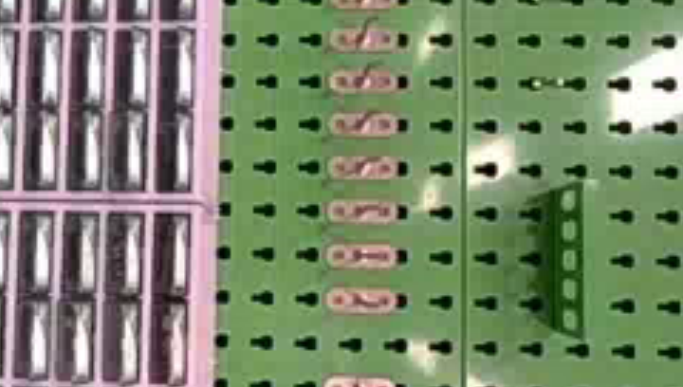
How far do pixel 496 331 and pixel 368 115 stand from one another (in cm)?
28.0

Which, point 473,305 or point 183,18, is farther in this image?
point 473,305

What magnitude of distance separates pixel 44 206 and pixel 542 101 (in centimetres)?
54.8

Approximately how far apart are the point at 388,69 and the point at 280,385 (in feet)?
1.24

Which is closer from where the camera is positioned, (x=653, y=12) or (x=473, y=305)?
(x=473, y=305)

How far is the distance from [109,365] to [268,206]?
266 mm

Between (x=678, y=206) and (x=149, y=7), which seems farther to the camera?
(x=678, y=206)

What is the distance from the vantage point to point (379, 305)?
69.8 cm

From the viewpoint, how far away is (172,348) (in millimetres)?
525

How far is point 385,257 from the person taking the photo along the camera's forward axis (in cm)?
70.4

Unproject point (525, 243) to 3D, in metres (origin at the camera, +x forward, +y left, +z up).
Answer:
(0.718, -0.199, -0.056)

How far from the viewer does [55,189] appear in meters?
0.53

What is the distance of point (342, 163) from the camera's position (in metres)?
0.71

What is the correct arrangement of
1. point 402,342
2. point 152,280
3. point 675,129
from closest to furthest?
1. point 152,280
2. point 402,342
3. point 675,129

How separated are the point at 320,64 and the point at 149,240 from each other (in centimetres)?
30.7

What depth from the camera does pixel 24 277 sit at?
20.42 inches

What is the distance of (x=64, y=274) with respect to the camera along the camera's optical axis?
52.2 cm

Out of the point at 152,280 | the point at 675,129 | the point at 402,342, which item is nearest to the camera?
the point at 152,280

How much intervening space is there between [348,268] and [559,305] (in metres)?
0.22

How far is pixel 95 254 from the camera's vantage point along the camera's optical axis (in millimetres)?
525

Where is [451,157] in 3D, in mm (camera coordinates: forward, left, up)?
(723, -120, 39)

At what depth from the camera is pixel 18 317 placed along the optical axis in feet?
1.68

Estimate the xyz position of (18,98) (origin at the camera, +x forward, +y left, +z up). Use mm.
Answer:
(533, 298, 89)
